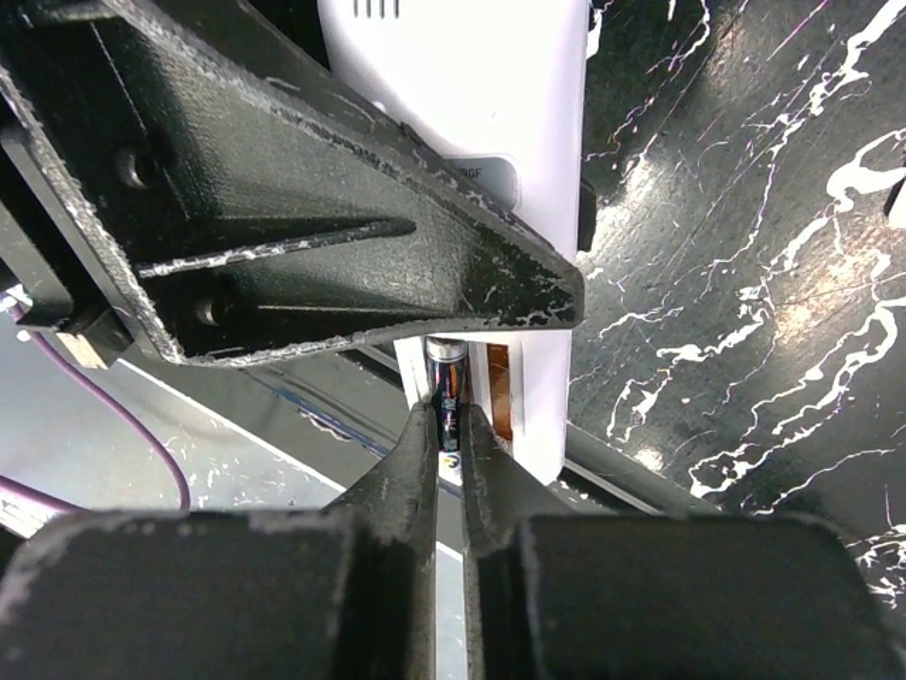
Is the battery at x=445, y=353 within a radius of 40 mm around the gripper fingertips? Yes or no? Yes.
